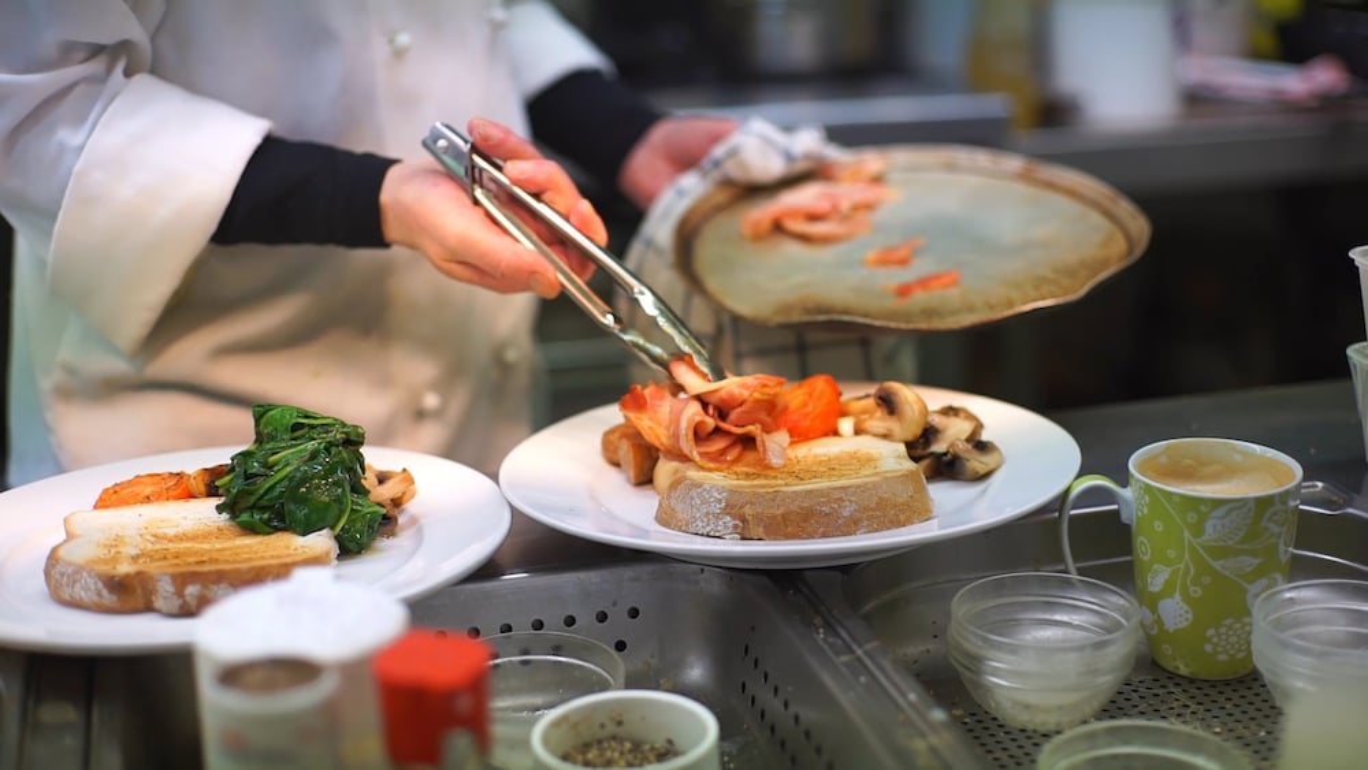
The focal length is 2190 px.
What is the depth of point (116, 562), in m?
0.953
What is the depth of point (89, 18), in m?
1.177
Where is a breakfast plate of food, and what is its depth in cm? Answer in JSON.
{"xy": [787, 469], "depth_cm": 106.2}
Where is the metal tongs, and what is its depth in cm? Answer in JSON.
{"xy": [554, 224], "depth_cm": 112.8}
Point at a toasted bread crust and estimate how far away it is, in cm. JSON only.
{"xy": [170, 560], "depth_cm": 96.1}
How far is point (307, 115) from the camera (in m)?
1.311
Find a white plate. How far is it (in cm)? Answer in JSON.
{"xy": [631, 523], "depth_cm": 104.5}
